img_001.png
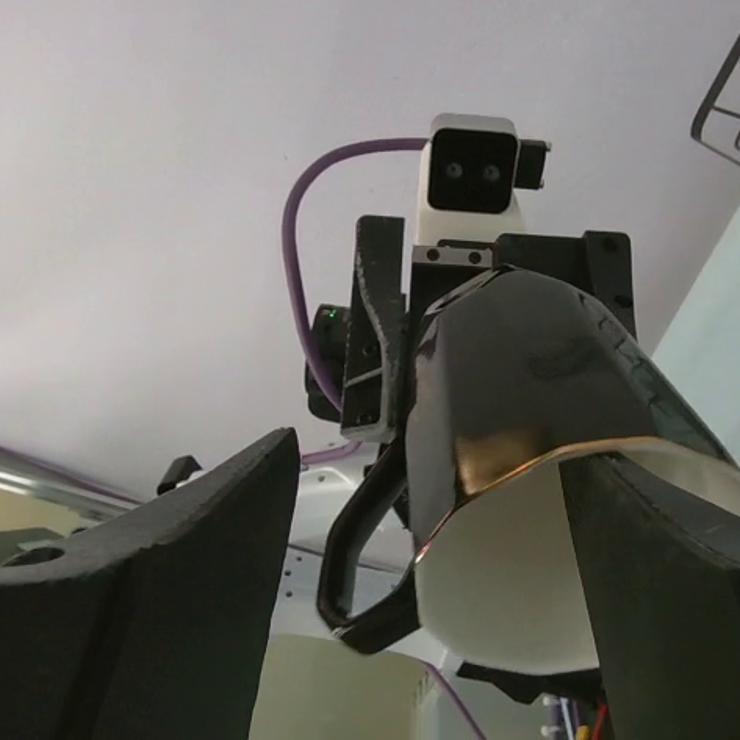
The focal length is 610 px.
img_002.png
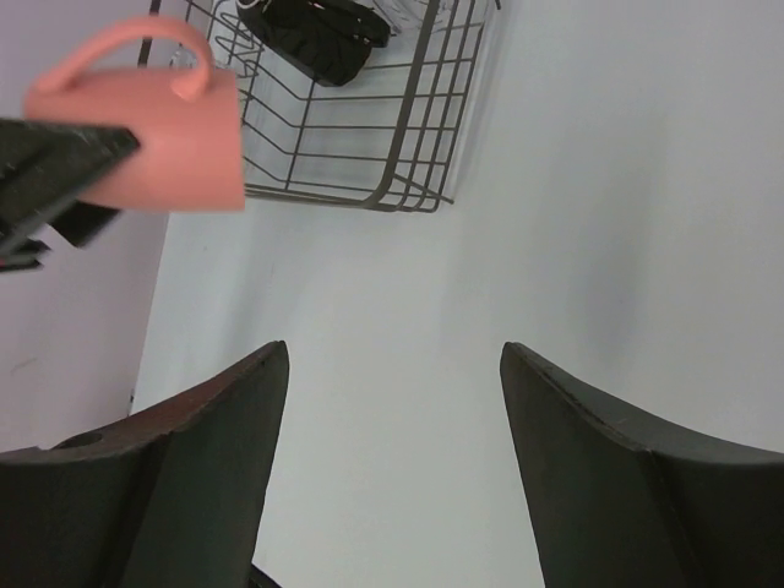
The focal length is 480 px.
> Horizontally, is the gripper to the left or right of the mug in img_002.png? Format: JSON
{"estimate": "right"}
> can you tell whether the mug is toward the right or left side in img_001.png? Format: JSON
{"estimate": "right"}
